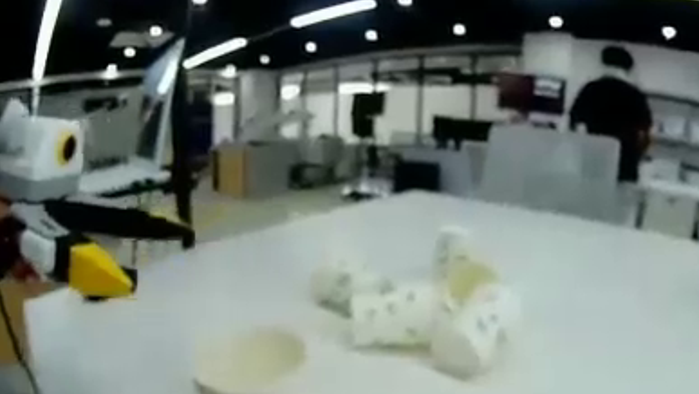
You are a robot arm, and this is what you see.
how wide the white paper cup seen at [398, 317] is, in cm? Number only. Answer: 6
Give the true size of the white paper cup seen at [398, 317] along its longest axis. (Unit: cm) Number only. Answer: 9
